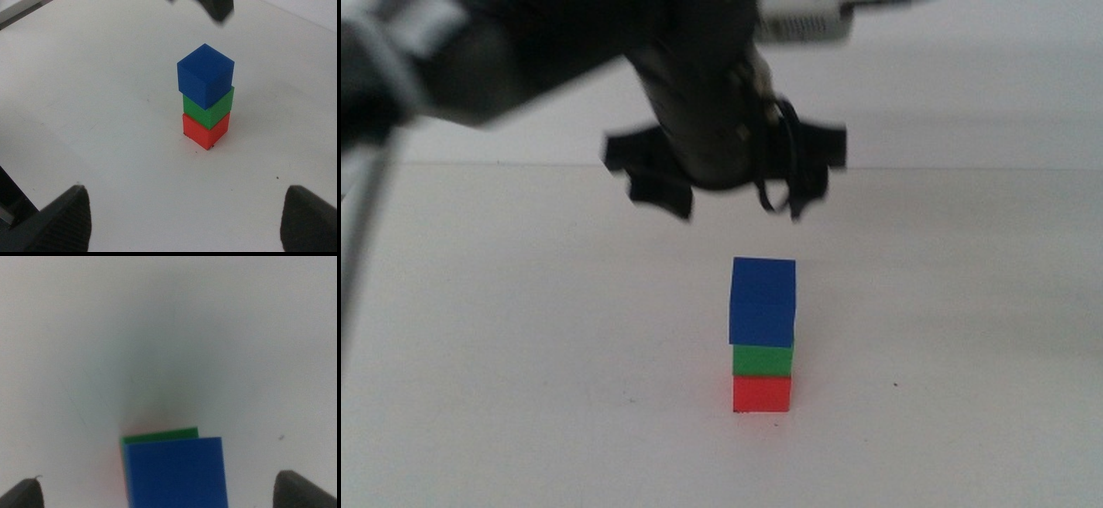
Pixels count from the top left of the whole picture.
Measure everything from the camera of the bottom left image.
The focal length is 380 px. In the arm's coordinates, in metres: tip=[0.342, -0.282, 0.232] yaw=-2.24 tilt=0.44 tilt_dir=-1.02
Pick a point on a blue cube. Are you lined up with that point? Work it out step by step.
Blue cube: at (178, 488)
Going straight down, the gripper lands at: (130, 468)
Gap right in the picture ≈ 0.026 m
Gap up in the picture ≈ -0.012 m
Picture right, in the arm's axes = (cos(yaw), sin(yaw)) = (cos(-2.24), sin(-2.24)) = (-0.620, -0.784)
Picture up, in the arm's axes = (-sin(yaw), cos(yaw)) = (0.784, -0.620)
Move = gap right × picture right + gap up × picture up = 0.026 × (-0.620, -0.784) + (-0.012) × (0.784, -0.620) = (-0.026, -0.013) m
Goal = tip + move = (0.342, -0.282) + (-0.026, -0.013) = (0.316, -0.295) m
Length of the move = √((-0.026)² + (-0.013)²) = 0.029 m
Lined up (within 0.02 m)? 0.029 ≥ 0.02, so no
